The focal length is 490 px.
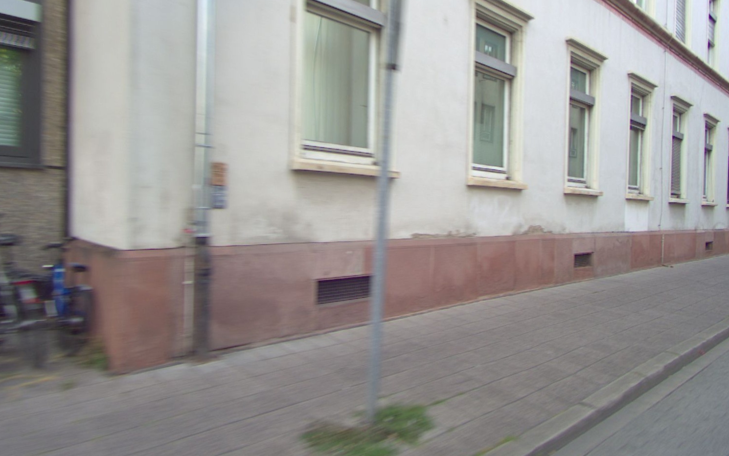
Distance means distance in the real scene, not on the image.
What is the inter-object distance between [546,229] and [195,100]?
6417 millimetres

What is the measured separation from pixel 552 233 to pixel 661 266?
5.06m

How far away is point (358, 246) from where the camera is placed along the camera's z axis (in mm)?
5488

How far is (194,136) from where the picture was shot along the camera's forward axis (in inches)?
168

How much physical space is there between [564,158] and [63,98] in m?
7.87

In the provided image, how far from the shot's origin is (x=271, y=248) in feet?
15.7

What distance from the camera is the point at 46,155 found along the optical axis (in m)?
5.17

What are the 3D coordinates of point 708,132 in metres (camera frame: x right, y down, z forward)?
(10.49, -2.81, 14.93)

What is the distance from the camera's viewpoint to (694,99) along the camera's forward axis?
1362 centimetres

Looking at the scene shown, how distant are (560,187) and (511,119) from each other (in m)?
1.81

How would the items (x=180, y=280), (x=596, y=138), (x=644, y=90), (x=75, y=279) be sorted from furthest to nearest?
1. (x=644, y=90)
2. (x=596, y=138)
3. (x=75, y=279)
4. (x=180, y=280)

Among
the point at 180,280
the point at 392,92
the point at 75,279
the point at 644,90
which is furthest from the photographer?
the point at 644,90

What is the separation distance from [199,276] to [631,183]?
33.1 feet

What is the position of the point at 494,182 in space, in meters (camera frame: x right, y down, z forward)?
(1.93, -0.65, 7.24)

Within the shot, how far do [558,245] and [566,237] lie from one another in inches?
12.6

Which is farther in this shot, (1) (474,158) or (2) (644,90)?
(2) (644,90)

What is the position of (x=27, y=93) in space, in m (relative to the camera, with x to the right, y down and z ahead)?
(-3.54, -1.35, 5.00)

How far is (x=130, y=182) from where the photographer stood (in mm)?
3916

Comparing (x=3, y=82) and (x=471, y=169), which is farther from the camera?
(x=471, y=169)

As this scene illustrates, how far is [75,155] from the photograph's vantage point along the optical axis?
5295mm

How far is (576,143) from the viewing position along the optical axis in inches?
387

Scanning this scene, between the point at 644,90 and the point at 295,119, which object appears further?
the point at 644,90

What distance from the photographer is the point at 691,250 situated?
13.9 meters
